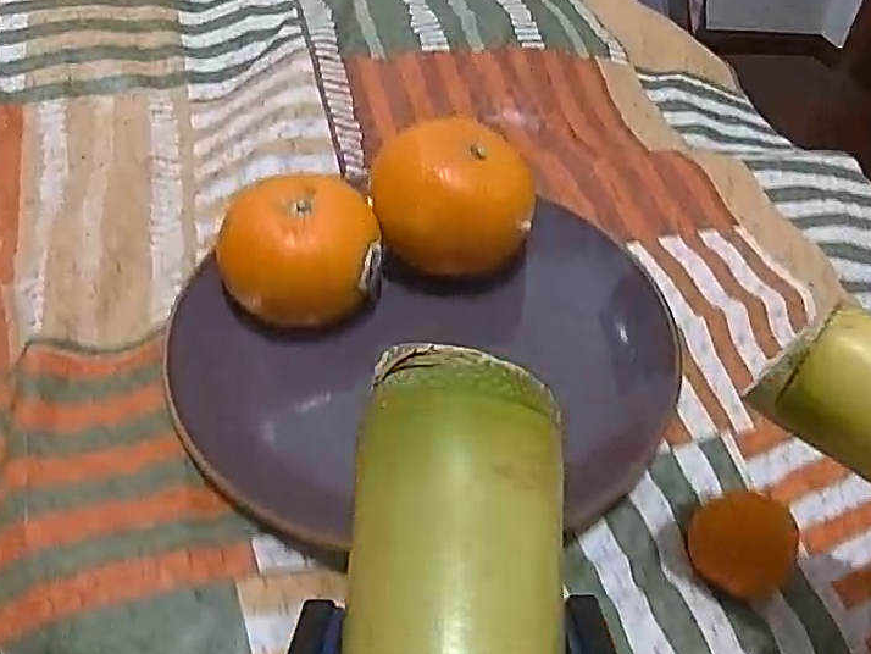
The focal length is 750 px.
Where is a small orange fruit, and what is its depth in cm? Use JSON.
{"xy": [743, 543], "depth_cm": 22.1}
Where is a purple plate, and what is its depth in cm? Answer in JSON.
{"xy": [576, 364], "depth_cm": 28.3}
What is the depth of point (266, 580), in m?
0.226
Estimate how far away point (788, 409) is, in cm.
15.7
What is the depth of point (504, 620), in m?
0.096
